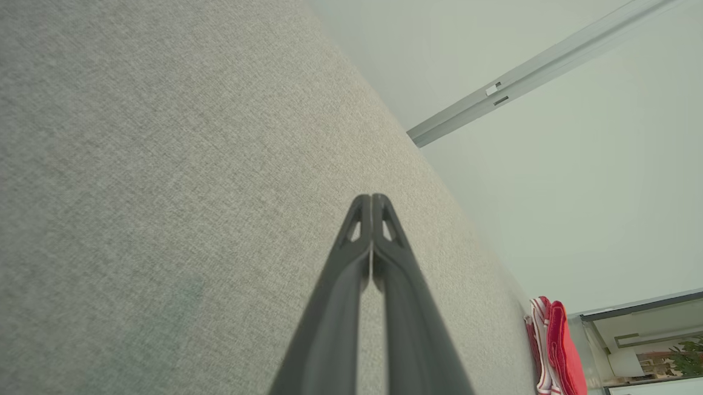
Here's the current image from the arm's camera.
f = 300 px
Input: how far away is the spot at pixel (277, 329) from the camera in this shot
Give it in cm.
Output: Approx. 16.9 cm.
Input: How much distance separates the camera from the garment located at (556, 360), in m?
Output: Approx. 0.442 m.
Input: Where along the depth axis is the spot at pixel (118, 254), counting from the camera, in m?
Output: Approx. 0.129 m.
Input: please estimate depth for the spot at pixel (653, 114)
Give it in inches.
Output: Approx. 24.6 in.
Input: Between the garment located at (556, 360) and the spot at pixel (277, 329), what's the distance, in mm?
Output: Approx. 486 mm.
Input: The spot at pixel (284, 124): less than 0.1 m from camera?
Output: No.
